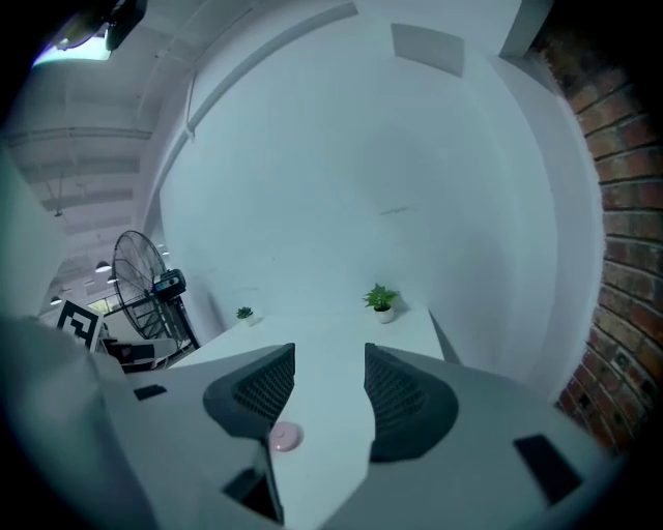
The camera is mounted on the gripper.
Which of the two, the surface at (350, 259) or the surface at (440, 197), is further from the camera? the surface at (350, 259)
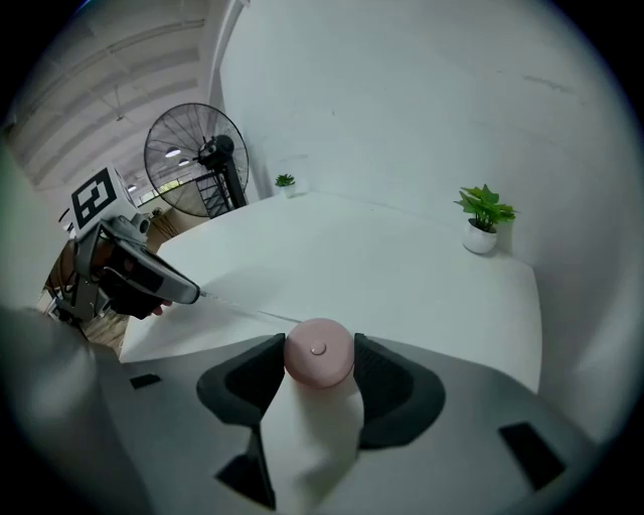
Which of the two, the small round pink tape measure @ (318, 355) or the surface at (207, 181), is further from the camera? the surface at (207, 181)
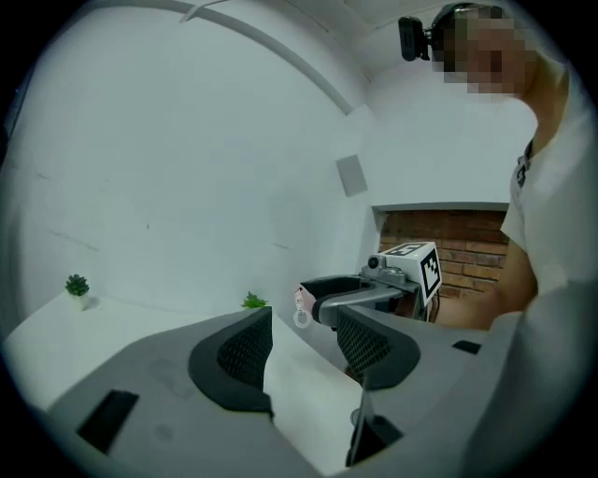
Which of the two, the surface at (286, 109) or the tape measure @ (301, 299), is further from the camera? the surface at (286, 109)
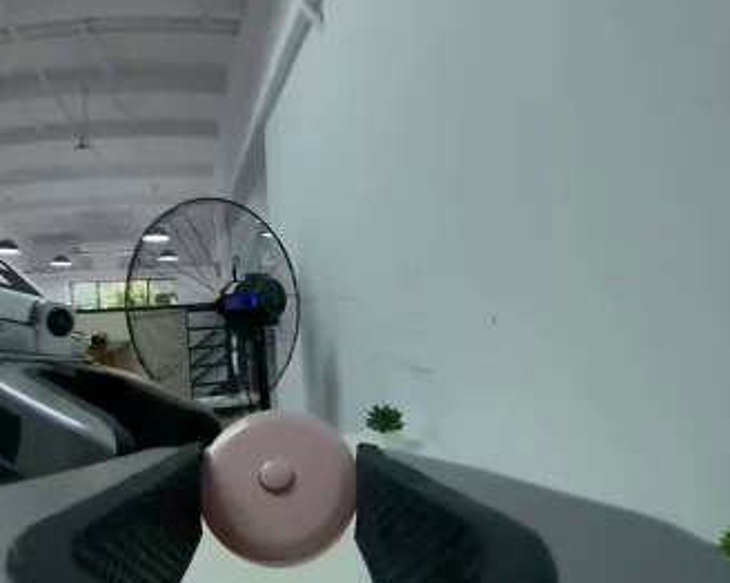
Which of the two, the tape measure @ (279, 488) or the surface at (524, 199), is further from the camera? the surface at (524, 199)
